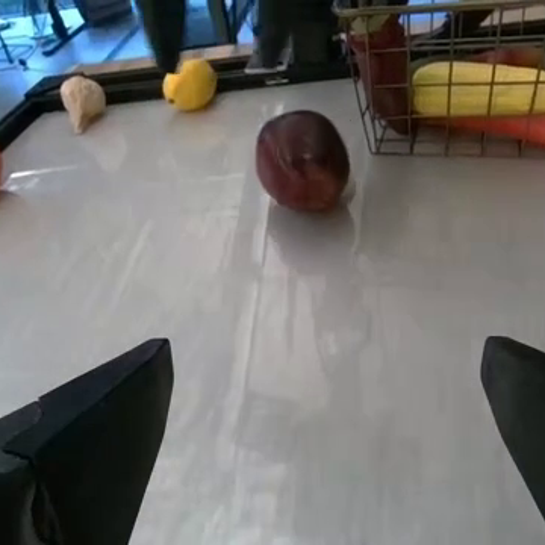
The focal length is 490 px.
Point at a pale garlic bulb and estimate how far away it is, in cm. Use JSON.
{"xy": [84, 96], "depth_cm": 55.2}
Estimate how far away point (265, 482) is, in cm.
22.2
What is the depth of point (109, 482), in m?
0.078
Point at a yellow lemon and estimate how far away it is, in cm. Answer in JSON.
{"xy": [188, 85], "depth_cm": 52.5}
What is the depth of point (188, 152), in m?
0.478
